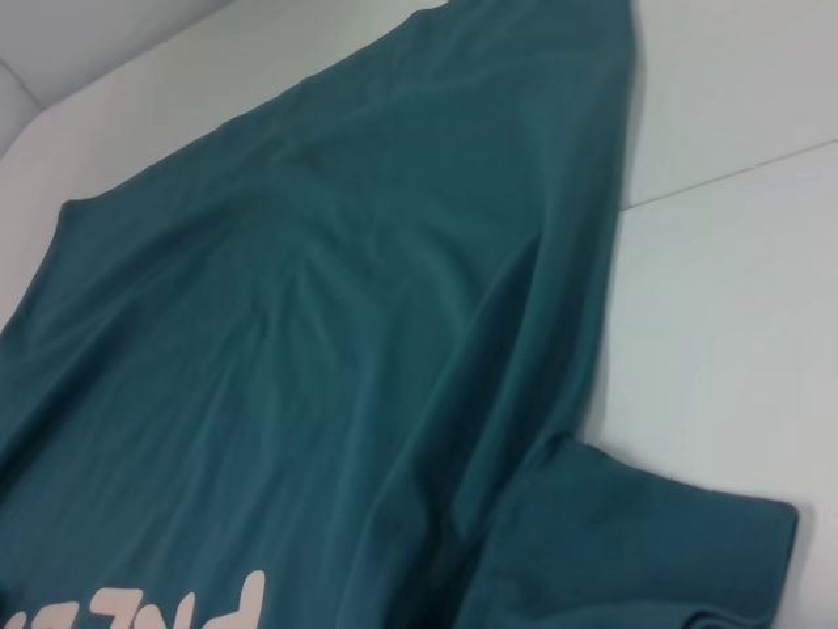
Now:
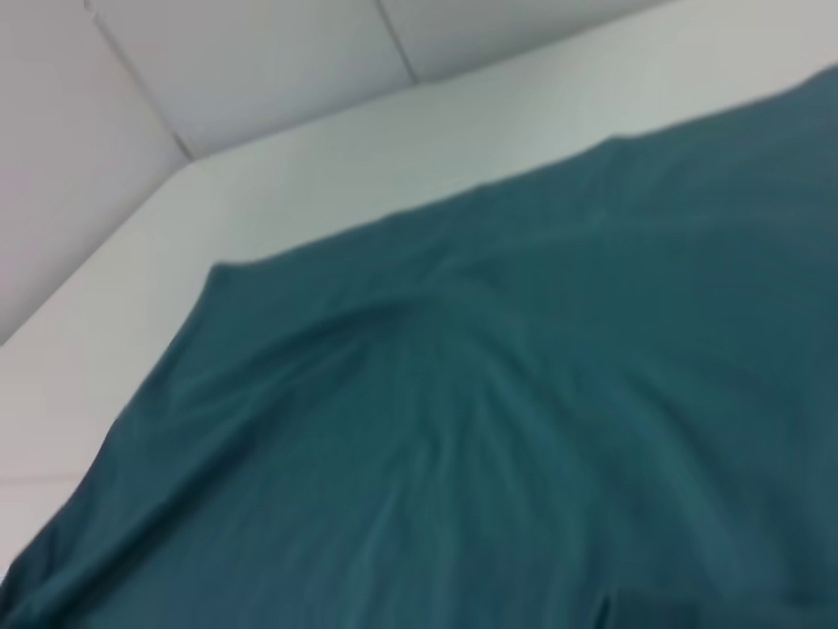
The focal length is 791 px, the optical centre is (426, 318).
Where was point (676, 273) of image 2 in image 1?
[466, 126]
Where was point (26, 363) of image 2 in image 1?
out of view
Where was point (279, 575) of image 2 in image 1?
[132, 462]
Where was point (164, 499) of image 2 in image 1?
[26, 421]
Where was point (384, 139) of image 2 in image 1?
[220, 52]
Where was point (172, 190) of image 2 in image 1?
[26, 142]
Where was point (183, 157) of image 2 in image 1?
[35, 107]
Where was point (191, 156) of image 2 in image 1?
[42, 105]
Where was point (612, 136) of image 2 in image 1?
[419, 11]
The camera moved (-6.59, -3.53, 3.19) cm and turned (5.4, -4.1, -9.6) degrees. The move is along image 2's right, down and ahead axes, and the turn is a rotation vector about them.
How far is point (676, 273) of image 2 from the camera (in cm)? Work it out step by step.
Match in image 1: (466, 126)
Lens distortion: small
Without the rotation = (466, 126) rotated by (-5.4, 4.1, 9.6) degrees = (547, 216)
Shift in x = 547 - 676 = -129 px
Pixels from centre = 547 - 426 = 121 px
Depth = (focal length * move right - pixels from centre * move ahead) / shift = (791 * (-6.59) - 121 * 3.19) / (-129) = (-5212.69 - 385.99) / (-129) = -5598.68 / (-129) = 43.4 cm
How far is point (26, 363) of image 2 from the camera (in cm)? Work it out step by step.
Match in image 1: out of view, so can't triangulate
Estimated depth ≈ 78.6 cm
